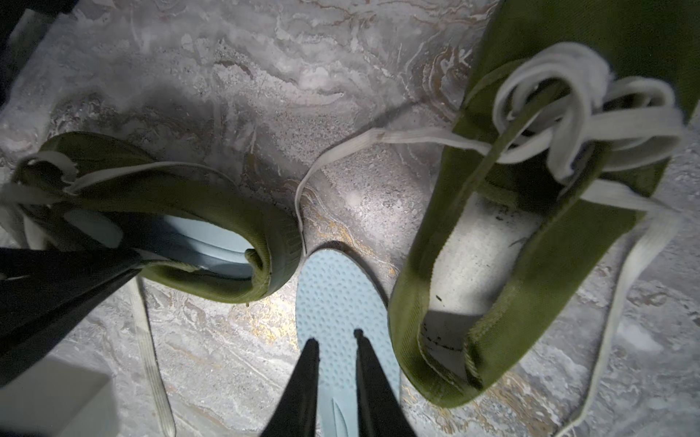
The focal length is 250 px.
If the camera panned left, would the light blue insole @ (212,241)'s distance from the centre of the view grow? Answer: No
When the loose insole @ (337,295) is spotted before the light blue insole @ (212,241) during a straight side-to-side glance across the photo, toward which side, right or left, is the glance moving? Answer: Left
